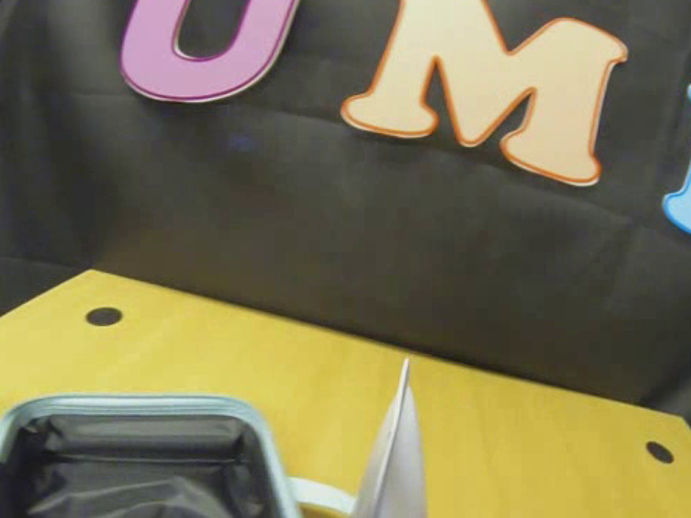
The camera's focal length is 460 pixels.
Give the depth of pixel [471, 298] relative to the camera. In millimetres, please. The depth is 592 millimetres.
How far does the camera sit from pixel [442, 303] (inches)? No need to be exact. Depth: 24 inches.
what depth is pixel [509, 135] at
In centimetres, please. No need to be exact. Somewhere near 52 centimetres.
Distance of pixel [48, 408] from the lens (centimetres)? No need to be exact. It's about 29 centimetres away.
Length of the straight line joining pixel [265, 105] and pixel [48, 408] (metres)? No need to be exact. approx 0.46 metres
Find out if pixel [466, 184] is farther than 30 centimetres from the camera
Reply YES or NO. YES
